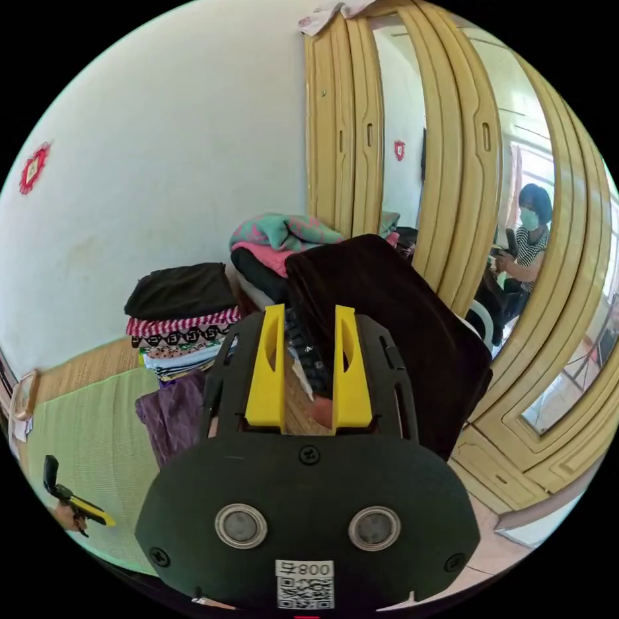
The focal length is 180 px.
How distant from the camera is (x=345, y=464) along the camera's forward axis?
4.1cm

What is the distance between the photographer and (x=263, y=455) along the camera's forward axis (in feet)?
0.141

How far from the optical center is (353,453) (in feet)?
0.143

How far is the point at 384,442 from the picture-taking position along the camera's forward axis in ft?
0.150

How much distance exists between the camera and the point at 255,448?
4.4cm

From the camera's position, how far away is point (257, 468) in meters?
0.040

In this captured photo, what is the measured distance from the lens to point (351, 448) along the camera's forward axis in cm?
4.5
